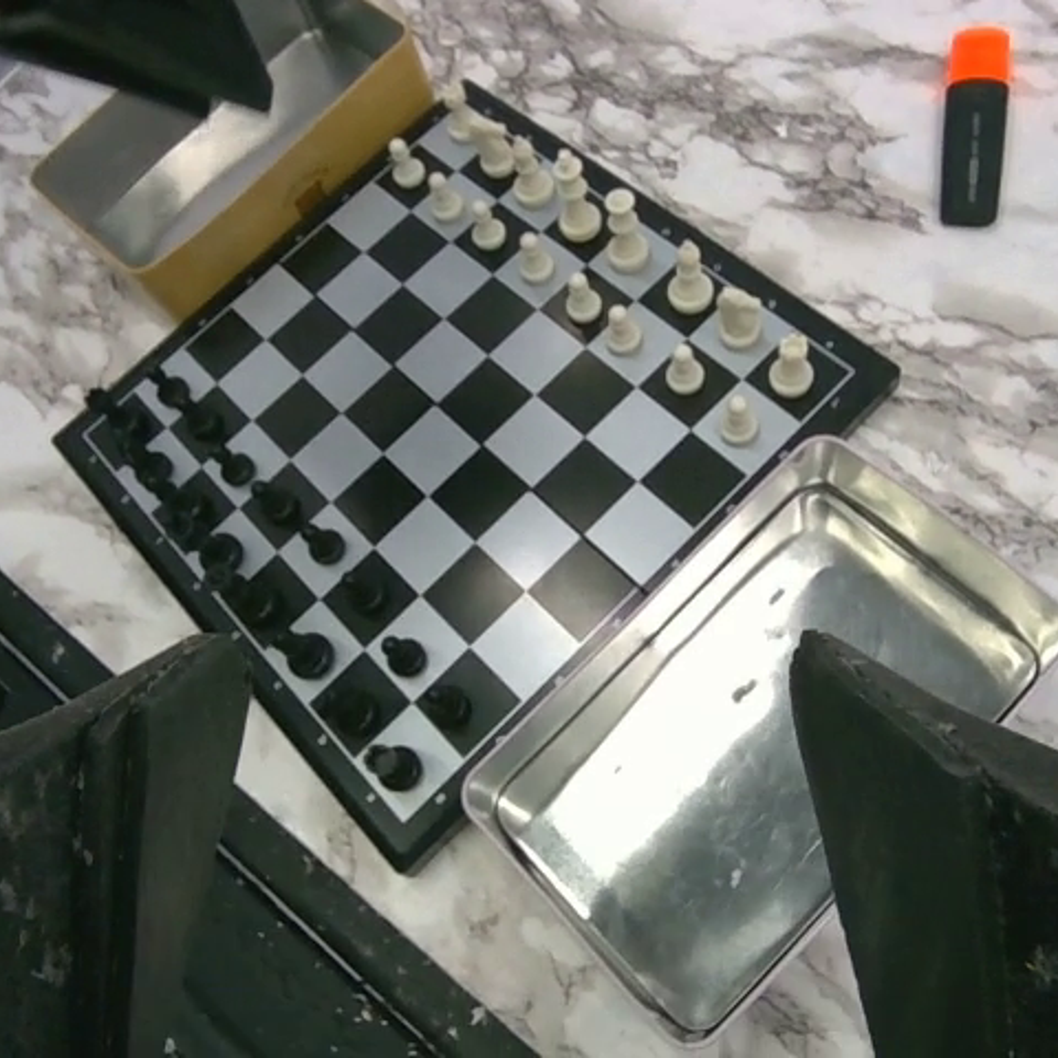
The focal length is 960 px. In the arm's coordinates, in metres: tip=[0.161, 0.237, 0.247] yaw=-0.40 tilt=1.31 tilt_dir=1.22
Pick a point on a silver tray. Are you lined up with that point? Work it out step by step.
Silver tray: pixel (635, 794)
Spot straight below the gripper: (664, 843)
Error right in the image ~ -0.010 m
Error up in the image ~ 0.019 m
Image right, in the arm's axes = (cos(yaw), sin(yaw)) = (cos(-0.40), sin(-0.40)) = (0.921, -0.389)
Image up, in the arm's axes = (-sin(yaw), cos(yaw)) = (0.389, 0.921)
Move = error right * image right + error up * image up = -0.010 * (0.921, -0.389) + 0.019 * (0.389, 0.921) = (-0.002, 0.021) m
Target = tip + move = (0.161, 0.237) + (-0.002, 0.021) = (0.159, 0.258) m
Length of the move = sqrt((-0.002)**2 + 0.021**2) = 0.021 m
Lined up (within 0.02 m)? 0.021 >= 0.02, so no
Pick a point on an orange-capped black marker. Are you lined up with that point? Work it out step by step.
Orange-capped black marker: pixel (973, 120)
Spot straight below the gripper: (664, 843)
Error right in the image ~ 0.160 m
Error up in the image ~ 0.307 m
Image right, in the arm's axes = (cos(yaw), sin(yaw)) = (cos(-0.40), sin(-0.40)) = (0.921, -0.389)
Image up, in the arm's axes = (-sin(yaw), cos(yaw)) = (0.389, 0.921)
Move = error right * image right + error up * image up = 0.160 * (0.921, -0.389) + 0.307 * (0.389, 0.921) = (0.267, 0.221) m
Target = tip + move = (0.161, 0.237) + (0.267, 0.221) = (0.428, 0.458) m
Length of the move = sqrt(0.267**2 + 0.221**2) = 0.347 m
Lined up (within 0.02 m)? 0.347 >= 0.02, so no
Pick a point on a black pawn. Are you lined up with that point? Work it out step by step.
Black pawn: pixel (402, 651)
Spot straight below the gripper: (664, 843)
Error right in the image ~ -0.097 m
Error up in the image ~ 0.074 m
Image right, in the arm's axes = (cos(yaw), sin(yaw)) = (cos(-0.40), sin(-0.40)) = (0.921, -0.389)
Image up, in the arm's axes = (-sin(yaw), cos(yaw)) = (0.389, 0.921)
Move = error right * image right + error up * image up = -0.097 * (0.921, -0.389) + 0.074 * (0.389, 0.921) = (-0.061, 0.106) m
Target = tip + move = (0.161, 0.237) + (-0.061, 0.106) = (0.100, 0.343) m
Length of the move = sqrt((-0.061)**2 + 0.106**2) = 0.122 m
Lined up (within 0.02 m)? 0.122 >= 0.02, so no
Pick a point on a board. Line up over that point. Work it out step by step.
Board: pixel (389, 386)
Spot straight below the gripper: (664, 843)
Error right in the image ~ -0.112 m
Error up in the image ~ 0.201 m
Image right, in the arm's axes = (cos(yaw), sin(yaw)) = (cos(-0.40), sin(-0.40)) = (0.921, -0.389)
Image up, in the arm's axes = (-sin(yaw), cos(yaw)) = (0.389, 0.921)
Move = error right * image right + error up * image up = -0.112 * (0.921, -0.389) + 0.201 * (0.389, 0.921) = (-0.025, 0.229) m
Target = tip + move = (0.161, 0.237) + (-0.025, 0.229) = (0.136, 0.466) m
Length of the move = sqrt((-0.025)**2 + 0.229**2) = 0.230 m
Lined up before the move (within 0.02 m)? 0.230 >= 0.02, so no
